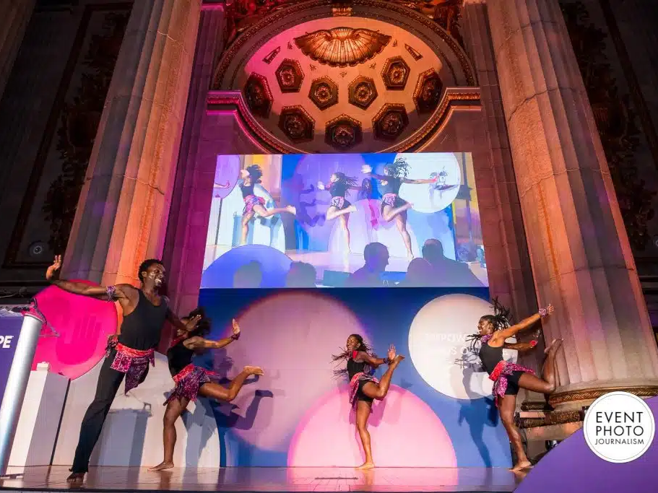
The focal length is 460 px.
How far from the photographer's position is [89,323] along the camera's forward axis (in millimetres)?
5293

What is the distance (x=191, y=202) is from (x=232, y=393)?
17.4ft

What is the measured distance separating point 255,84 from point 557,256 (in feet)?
32.3

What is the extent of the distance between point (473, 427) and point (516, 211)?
438 centimetres

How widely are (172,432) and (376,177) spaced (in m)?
5.84

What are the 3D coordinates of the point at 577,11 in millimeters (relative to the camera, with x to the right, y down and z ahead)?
(6312, -5993, 11875)

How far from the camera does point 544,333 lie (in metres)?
5.97

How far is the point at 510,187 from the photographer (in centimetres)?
932

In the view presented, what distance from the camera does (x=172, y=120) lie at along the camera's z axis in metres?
7.23

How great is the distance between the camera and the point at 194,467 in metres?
5.28

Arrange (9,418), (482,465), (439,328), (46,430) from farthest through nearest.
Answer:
1. (439,328)
2. (482,465)
3. (46,430)
4. (9,418)

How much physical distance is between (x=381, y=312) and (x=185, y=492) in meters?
5.47

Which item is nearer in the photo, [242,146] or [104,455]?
[104,455]

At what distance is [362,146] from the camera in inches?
582

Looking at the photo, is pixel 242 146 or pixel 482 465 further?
pixel 242 146

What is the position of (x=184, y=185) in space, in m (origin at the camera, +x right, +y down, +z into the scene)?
(-3.01, -1.28, 9.43)

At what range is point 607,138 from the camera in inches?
413

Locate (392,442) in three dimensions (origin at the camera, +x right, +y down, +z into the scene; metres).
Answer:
(0.89, 2.75, 6.45)

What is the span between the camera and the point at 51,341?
5.06 meters

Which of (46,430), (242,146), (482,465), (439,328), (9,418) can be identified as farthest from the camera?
(242,146)

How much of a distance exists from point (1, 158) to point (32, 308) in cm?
960

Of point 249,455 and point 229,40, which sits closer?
point 249,455

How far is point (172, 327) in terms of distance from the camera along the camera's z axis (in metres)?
7.87
